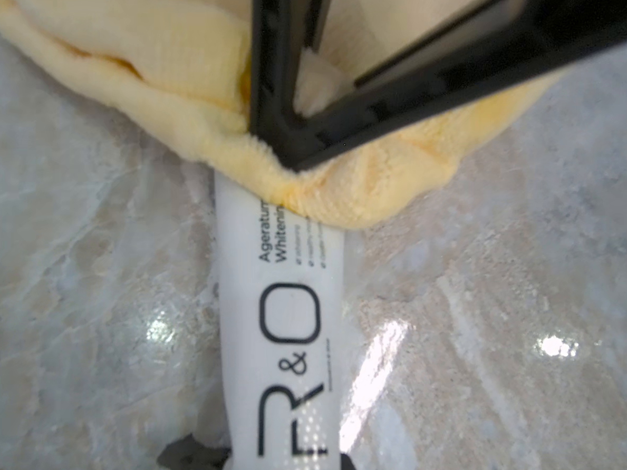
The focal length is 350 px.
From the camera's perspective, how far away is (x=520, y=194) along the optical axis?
0.147 metres

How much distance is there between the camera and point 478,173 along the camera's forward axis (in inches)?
5.67

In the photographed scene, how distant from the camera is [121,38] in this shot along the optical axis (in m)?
0.088

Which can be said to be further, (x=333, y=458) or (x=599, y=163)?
(x=599, y=163)

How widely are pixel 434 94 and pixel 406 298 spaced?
2.82 inches

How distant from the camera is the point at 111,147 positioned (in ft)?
0.353

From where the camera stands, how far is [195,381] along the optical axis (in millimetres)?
96

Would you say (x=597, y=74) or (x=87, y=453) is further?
(x=597, y=74)

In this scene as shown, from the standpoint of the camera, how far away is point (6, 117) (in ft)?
0.333

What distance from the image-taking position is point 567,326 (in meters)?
0.137

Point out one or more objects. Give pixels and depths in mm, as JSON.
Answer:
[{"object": "cloth", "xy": [123, 38], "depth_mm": 88}, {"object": "white toothpaste tube", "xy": [281, 329], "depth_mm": 79}]

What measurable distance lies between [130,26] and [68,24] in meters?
0.019

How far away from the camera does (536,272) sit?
139 mm

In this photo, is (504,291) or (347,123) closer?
(347,123)

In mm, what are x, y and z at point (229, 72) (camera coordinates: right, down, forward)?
(-21, -37, 89)

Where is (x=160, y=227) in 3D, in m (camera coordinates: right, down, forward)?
(-0.047, -0.002, 0.105)

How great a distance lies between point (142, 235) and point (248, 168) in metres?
0.041

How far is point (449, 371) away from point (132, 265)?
10.6cm
